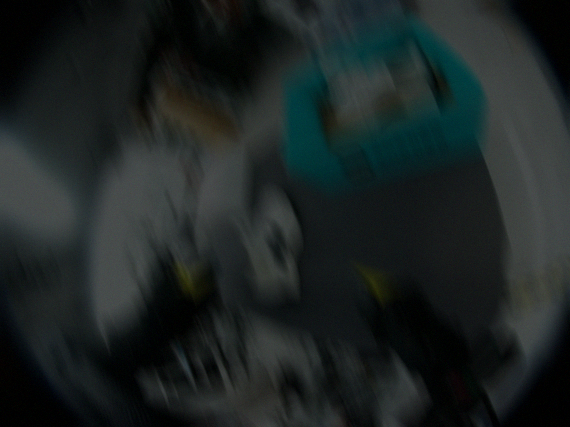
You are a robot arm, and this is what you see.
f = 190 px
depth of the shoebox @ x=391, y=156 30 centimeters
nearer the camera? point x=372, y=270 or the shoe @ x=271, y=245 point x=372, y=270
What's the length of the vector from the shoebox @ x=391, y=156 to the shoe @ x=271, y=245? 36 centimeters
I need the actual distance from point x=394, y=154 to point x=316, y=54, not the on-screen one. 262 centimeters
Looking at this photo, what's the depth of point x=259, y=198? 72 centimeters
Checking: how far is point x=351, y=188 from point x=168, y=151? 525 centimeters
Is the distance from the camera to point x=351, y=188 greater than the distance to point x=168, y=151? nope
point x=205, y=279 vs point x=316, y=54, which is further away point x=316, y=54
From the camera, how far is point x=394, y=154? 29 centimeters
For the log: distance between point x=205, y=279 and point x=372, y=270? 35 centimeters
